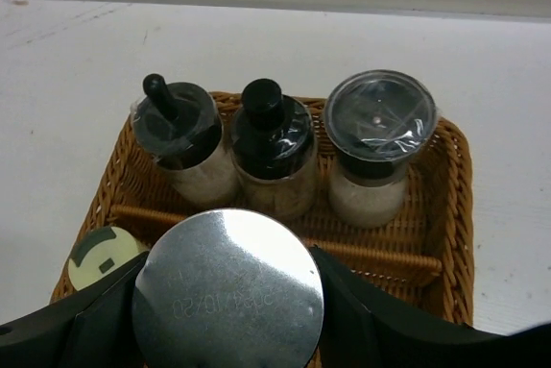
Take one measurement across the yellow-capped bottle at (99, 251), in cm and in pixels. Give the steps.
Real size ≈ 4.5 cm
Endpoints: (67, 272), (129, 234)
Size in the image = √((129 − 67)² + (272 − 234)²) = 73 px
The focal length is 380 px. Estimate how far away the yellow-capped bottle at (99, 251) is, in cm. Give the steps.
Depth = focal length × real size / size in the image = 380 × 4.5 / 73 = 23.4 cm
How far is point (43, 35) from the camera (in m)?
0.52
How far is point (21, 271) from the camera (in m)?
0.37
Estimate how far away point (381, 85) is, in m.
0.22
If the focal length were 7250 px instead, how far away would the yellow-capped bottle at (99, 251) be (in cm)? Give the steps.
Depth = focal length × real size / size in the image = 7250 × 4.5 / 73 = 446.9 cm
